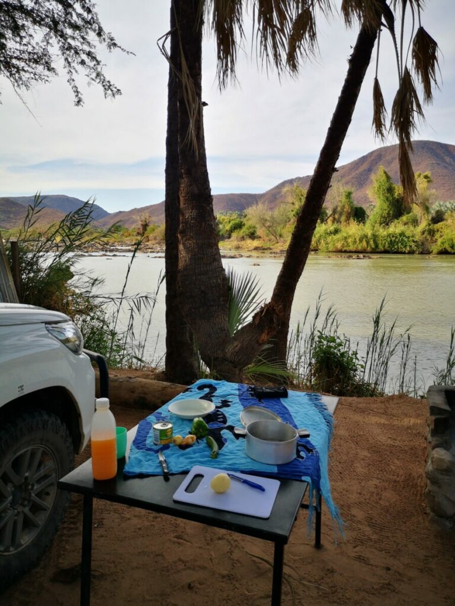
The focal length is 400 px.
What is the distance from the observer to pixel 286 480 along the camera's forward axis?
123 cm

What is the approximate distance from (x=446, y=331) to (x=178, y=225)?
5.30m

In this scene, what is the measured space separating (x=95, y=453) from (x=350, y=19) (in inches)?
213

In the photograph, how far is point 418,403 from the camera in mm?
3742

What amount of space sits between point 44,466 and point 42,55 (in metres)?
5.66

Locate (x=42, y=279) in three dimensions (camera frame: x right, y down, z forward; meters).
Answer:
(-2.08, -0.26, 4.45)

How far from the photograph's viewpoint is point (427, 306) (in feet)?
27.0

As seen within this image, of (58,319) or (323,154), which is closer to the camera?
(58,319)

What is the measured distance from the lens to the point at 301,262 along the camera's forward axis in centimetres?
444

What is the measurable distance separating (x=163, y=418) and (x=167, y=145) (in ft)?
10.6

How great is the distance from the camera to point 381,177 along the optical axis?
2369 centimetres

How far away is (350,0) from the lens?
4.27 m

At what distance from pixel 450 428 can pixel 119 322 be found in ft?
14.4

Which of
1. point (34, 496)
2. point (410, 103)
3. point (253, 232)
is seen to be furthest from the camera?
point (253, 232)

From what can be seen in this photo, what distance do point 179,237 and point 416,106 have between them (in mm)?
2958

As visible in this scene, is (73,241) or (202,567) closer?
(202,567)

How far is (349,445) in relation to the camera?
2846mm

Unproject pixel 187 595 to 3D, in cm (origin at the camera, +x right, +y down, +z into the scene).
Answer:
(-15, 110, 149)

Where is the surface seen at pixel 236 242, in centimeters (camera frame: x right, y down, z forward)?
(53, -348, 2267)

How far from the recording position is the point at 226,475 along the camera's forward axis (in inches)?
45.4

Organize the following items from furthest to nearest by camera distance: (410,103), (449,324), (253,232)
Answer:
(253,232) > (449,324) > (410,103)

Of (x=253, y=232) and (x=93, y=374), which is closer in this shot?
(x=93, y=374)

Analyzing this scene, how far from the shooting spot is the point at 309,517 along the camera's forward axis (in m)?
1.29
